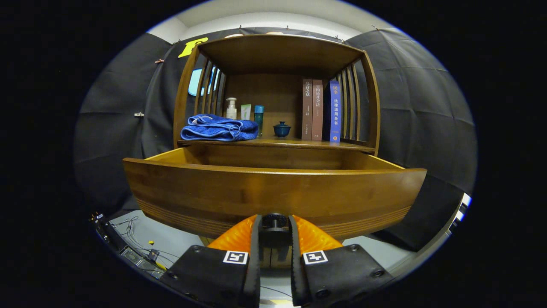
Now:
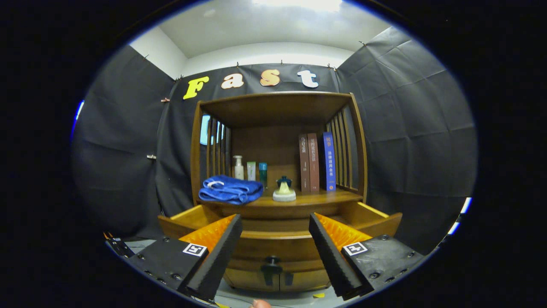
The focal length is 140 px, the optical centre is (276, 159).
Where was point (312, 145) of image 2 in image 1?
[317, 91]
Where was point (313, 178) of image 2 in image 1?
[316, 125]
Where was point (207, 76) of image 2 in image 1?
[205, 37]
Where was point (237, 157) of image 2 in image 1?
[231, 99]
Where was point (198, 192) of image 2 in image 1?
[181, 131]
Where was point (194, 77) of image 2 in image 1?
[192, 39]
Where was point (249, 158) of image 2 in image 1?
[244, 102]
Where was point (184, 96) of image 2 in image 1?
[180, 55]
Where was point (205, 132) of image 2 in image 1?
[197, 85]
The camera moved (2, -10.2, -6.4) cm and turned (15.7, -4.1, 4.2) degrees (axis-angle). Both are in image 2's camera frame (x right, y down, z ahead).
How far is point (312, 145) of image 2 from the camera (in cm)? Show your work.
In image 1: (317, 91)
Lens distortion: too large to triangulate
Depth by eye ≈ 55.8 cm
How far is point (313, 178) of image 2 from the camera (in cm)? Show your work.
In image 1: (316, 125)
Lens distortion: too large to triangulate
Depth by eye ≈ 54.8 cm
